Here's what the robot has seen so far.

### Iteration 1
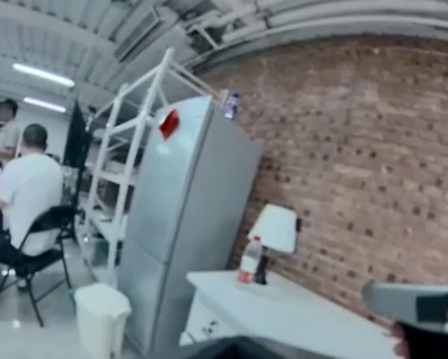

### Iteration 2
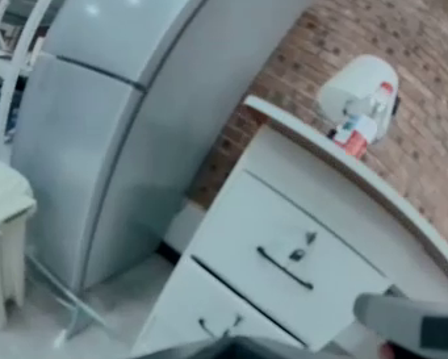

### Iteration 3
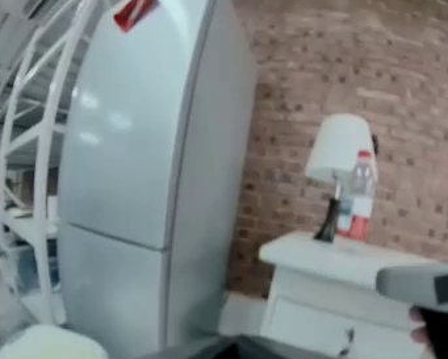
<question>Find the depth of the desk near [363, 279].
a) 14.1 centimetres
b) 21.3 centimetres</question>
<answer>b</answer>
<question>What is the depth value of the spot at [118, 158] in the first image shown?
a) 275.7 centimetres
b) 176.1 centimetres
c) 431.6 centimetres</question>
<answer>a</answer>
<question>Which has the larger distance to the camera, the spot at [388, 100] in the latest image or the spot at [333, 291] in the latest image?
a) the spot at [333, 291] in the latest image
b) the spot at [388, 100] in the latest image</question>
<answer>b</answer>
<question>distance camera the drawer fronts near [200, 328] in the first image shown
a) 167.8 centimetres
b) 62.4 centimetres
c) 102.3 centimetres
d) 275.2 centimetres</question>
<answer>b</answer>
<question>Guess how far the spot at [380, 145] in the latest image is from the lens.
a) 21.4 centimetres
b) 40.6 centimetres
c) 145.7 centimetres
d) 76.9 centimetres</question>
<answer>d</answer>
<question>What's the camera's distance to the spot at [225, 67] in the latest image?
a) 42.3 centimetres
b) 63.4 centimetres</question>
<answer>b</answer>
